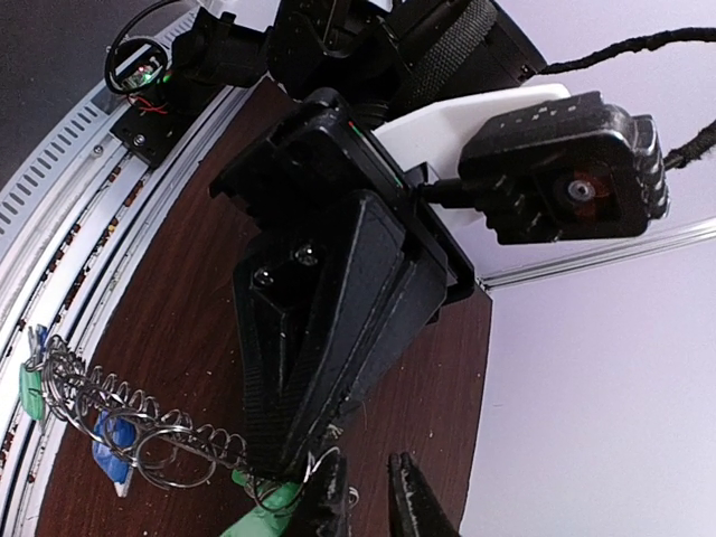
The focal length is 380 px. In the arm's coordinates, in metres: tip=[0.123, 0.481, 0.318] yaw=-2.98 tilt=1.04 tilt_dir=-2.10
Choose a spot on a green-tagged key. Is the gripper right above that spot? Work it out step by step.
Green-tagged key: pixel (262, 523)
Spot straight below the gripper: (126, 400)
Offset right in the picture ≈ -0.023 m (as if seen from straight overhead; perspective puts the point's pixel right of the landing spot)
Offset up in the picture ≈ -0.016 m
Picture right, in the arm's axes = (cos(yaw), sin(yaw)) = (cos(-2.98), sin(-2.98)) = (-0.987, -0.161)
Picture up, in the arm's axes = (-sin(yaw), cos(yaw)) = (0.161, -0.987)
Move = offset right × picture right + offset up × picture up = -0.023 × (-0.987, -0.161) + (-0.016) × (0.161, -0.987) = (0.020, 0.019) m
Target = tip + move = (0.123, 0.481) + (0.020, 0.019) = (0.143, 0.500) m
Distance to move = √(0.020² + 0.019²) = 0.028 m
Lined up (within 0.02 m)? 0.028 ≥ 0.02, so no
